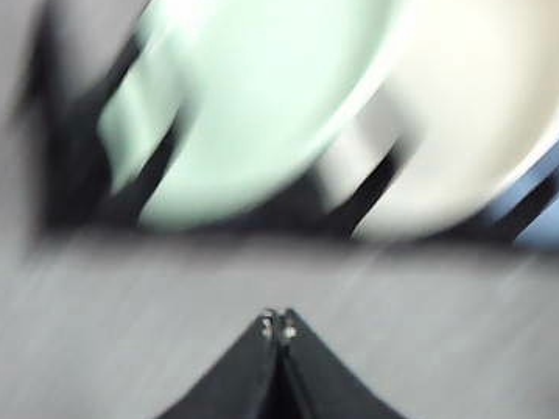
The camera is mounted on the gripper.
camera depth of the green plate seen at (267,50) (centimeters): 37.5
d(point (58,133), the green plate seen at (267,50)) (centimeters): 11.6
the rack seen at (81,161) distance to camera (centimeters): 34.8
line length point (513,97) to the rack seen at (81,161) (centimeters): 22.6
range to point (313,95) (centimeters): 34.2
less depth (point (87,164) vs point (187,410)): point (187,410)
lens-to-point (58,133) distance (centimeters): 35.5
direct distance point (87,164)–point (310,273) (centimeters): 13.2
